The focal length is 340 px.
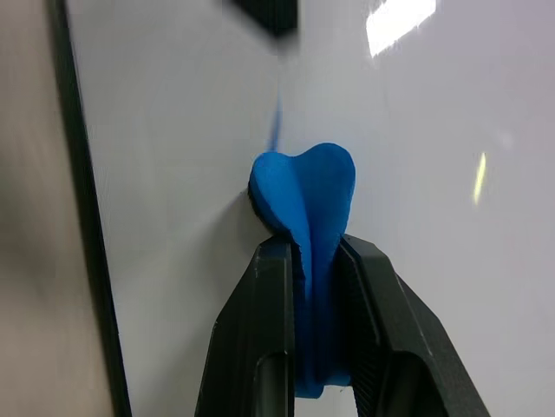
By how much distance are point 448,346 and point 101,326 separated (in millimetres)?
94

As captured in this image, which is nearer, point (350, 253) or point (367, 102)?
point (350, 253)

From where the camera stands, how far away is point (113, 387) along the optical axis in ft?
0.330

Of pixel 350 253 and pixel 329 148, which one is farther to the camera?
pixel 329 148

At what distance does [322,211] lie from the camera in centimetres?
9.4

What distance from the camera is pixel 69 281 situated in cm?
10.1

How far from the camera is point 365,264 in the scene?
2.83 inches

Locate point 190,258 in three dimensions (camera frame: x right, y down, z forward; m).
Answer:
(-0.025, 0.015, 0.104)

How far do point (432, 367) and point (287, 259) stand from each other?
0.033 meters

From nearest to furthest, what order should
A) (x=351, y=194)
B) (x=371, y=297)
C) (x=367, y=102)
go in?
(x=371, y=297) < (x=351, y=194) < (x=367, y=102)

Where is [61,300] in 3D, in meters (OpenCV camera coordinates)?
(-0.062, 0.027, 0.098)

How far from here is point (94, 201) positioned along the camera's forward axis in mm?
106

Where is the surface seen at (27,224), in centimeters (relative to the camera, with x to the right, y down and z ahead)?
(-7.0, 0.5, 9.7)

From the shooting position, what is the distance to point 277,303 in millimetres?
64

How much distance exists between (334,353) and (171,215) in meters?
0.062

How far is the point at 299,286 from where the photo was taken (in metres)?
0.082

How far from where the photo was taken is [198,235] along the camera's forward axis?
10.5cm

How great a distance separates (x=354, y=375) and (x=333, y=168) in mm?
55

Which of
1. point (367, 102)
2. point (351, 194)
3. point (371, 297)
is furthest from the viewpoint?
point (367, 102)

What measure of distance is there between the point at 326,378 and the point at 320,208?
4.2 centimetres

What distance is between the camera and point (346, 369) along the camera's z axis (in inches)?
2.94
